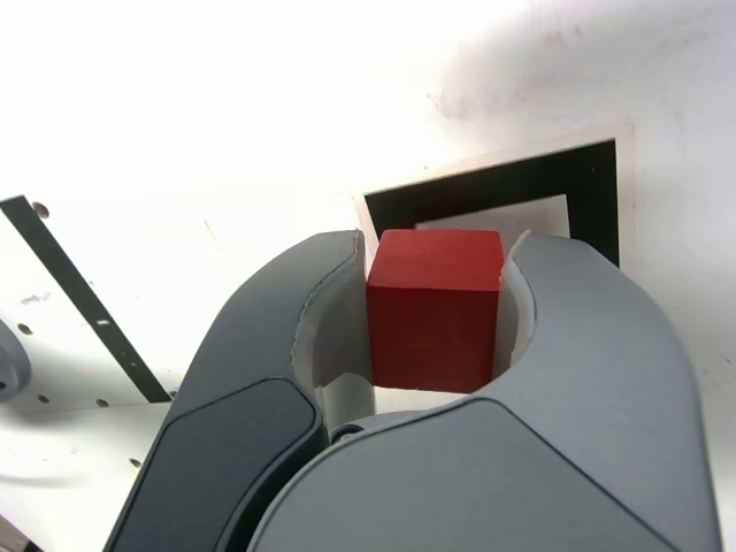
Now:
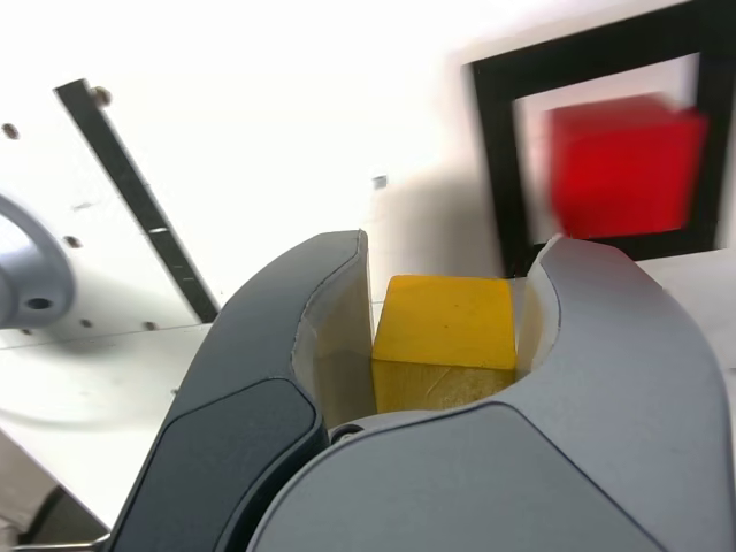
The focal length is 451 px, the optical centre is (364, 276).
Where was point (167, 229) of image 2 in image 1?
[109, 322]
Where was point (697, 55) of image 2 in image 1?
[564, 197]
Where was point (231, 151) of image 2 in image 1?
[160, 259]
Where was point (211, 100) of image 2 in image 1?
[136, 217]
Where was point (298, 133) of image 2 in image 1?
[218, 247]
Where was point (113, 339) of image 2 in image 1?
[69, 413]
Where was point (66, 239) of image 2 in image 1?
[17, 327]
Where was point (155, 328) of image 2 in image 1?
[107, 405]
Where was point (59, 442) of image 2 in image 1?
[26, 501]
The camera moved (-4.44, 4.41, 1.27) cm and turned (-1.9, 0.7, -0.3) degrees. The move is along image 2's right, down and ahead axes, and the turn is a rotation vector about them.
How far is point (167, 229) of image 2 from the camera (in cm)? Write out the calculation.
Match in image 1: (109, 322)
Lens distortion: small
Corrected for the turn = (109, 322) rotated by (1.9, -0.7, 0.3) degrees = (102, 306)
Shift in y = 306 - 229 = 77 px
Pixels from centre = 306 - 276 = 30 px
Depth = (focal length * move down - pixels from centre * move ahead) / shift = (451 * 4.41 - 30 * 1.27) / 77 = (1988.91 - 38.1) / 77 = 1950.81 / 77 = 25.3 cm
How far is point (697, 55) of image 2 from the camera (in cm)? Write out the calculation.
Match in image 1: (564, 197)
Lens distortion: small
Corrected for the turn = (564, 197) rotated by (1.9, -0.7, 0.3) degrees = (559, 183)
Shift in x = 559 - 697 = -138 px
Pixels from centre = 559 - 364 = 195 px
Depth = (focal length * move right - pixels from centre * move ahead) / shift = (451 * (-4.44) - 195 * 1.27) / (-138) = (-2002.44 - 247.65) / (-138) = -2250.09 / (-138) = 16.3 cm
